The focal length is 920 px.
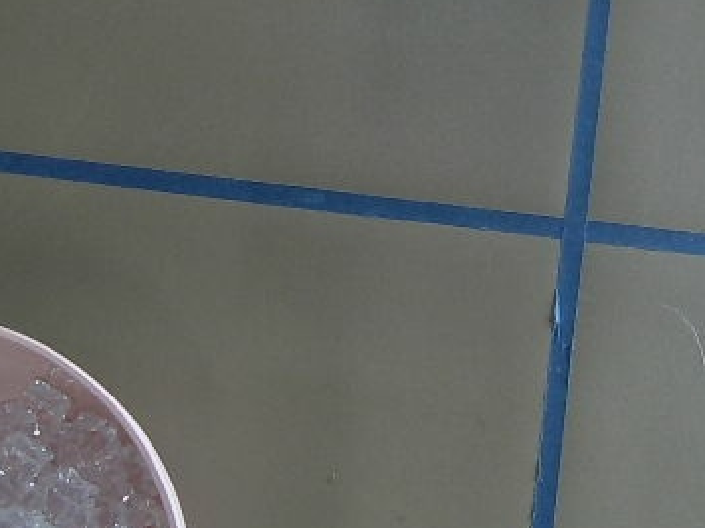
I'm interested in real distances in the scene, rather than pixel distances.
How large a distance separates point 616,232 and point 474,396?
100 millimetres

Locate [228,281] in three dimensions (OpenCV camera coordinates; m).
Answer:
(-0.057, 0.008, 0.424)

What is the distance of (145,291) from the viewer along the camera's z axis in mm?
426

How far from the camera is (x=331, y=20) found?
0.443 meters

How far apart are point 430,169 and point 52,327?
0.622ft

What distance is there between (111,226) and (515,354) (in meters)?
0.196

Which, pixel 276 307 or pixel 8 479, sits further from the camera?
pixel 276 307

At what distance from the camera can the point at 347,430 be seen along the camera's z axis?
0.410 m

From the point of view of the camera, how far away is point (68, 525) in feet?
1.211

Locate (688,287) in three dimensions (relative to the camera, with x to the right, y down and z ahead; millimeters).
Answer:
(153, 11, 413)

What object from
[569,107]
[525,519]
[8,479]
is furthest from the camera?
[569,107]

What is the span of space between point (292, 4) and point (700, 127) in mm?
201

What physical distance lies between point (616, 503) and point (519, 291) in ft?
0.339

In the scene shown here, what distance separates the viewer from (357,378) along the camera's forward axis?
1.358 ft

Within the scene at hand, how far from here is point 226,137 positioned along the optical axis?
43.6cm

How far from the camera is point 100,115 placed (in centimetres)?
44.1

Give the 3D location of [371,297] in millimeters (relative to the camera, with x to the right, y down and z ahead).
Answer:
(9, 16, 420)

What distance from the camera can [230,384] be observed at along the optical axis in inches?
16.39

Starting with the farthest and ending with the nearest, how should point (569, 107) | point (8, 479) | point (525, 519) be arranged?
point (569, 107)
point (525, 519)
point (8, 479)

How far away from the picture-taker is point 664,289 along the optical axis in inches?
16.28

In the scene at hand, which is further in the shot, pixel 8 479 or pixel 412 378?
pixel 412 378

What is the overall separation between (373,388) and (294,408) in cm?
3.7
